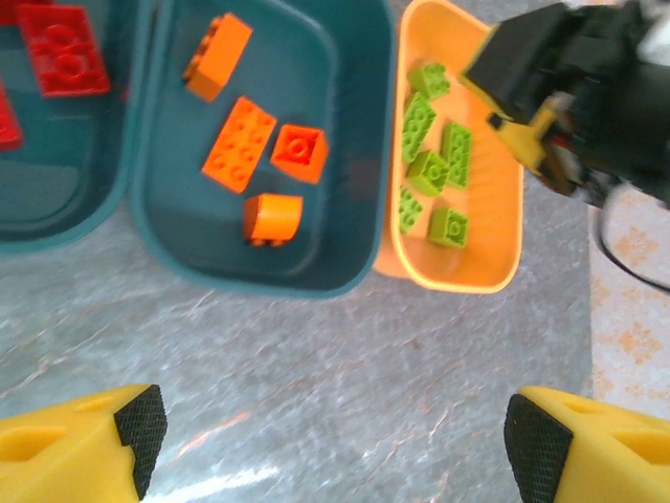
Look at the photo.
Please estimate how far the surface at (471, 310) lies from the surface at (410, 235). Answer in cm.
12.2 cm
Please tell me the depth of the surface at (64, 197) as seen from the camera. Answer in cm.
24.1 cm
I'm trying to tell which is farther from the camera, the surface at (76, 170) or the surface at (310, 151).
The surface at (310, 151)
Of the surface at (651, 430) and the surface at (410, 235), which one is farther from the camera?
The surface at (410, 235)
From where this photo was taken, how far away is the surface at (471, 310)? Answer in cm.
44.7 cm
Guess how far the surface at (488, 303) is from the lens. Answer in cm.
46.4 cm
